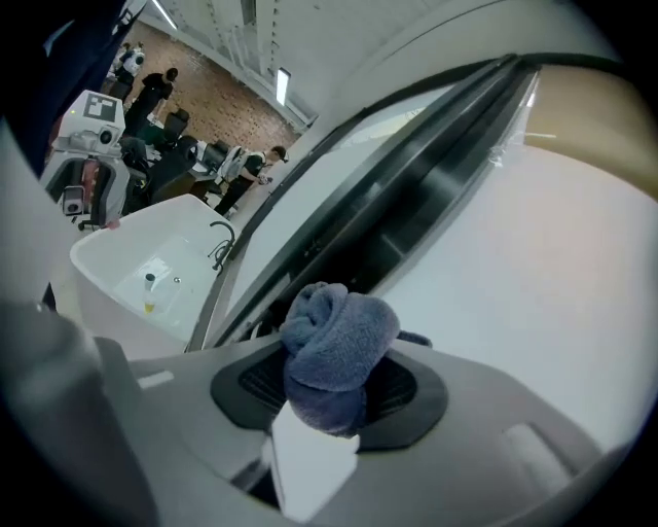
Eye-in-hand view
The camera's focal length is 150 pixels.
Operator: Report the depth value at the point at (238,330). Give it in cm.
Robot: Depth: 26.9 cm.
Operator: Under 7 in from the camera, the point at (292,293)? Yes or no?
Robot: no
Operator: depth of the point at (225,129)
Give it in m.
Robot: It's 2.447 m away.
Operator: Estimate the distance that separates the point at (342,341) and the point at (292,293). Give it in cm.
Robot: Roughly 17.3 cm in a straight line.
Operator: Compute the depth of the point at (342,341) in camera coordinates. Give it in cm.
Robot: Looks like 7.0 cm.
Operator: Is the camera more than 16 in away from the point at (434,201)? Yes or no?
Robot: no
